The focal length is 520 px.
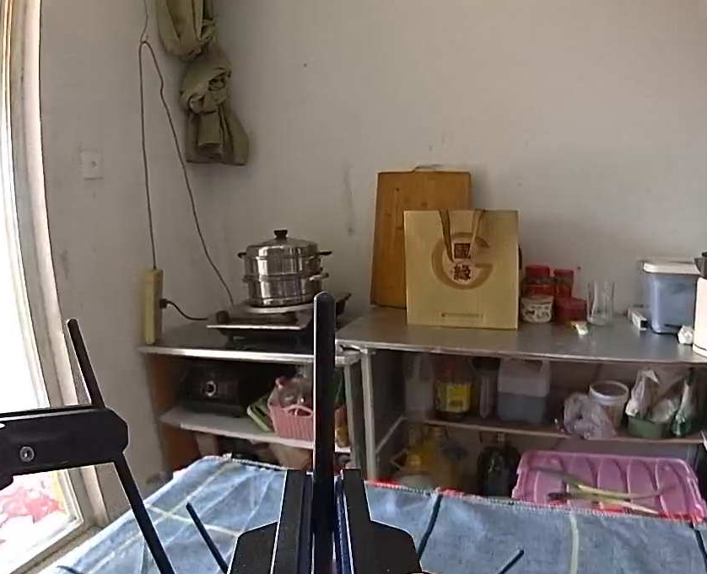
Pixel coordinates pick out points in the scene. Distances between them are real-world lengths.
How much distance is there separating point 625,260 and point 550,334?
41.0 centimetres

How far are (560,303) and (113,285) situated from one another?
1.335 m

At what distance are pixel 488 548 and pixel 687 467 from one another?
1.126 meters

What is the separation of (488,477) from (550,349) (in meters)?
0.617

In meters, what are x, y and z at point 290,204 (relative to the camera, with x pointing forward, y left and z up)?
(1.836, 0.221, 0.297)

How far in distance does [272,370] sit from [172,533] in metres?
1.037

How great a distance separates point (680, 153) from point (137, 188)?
5.553ft

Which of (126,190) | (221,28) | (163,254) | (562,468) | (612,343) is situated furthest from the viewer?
(221,28)

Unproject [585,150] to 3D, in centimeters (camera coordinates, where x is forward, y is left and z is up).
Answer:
(145.2, -71.3, 43.6)

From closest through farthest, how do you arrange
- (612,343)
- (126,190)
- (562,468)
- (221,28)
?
(612,343) < (562,468) < (126,190) < (221,28)

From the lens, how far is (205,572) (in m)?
0.480

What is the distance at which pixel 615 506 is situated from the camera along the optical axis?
110.7 centimetres

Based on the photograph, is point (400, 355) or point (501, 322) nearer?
point (501, 322)

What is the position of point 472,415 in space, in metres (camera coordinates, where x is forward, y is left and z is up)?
(1.580, -0.382, -0.397)

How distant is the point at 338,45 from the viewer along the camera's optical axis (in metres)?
1.680

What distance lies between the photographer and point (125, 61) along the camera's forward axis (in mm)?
1451

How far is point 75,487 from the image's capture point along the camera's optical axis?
137.8 centimetres

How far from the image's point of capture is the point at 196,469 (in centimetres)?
71.3

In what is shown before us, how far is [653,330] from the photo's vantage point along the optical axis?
1266mm

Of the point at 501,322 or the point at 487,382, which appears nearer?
the point at 501,322

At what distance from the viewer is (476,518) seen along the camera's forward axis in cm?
54.6

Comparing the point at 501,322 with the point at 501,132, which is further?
the point at 501,132

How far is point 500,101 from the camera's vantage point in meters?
1.527
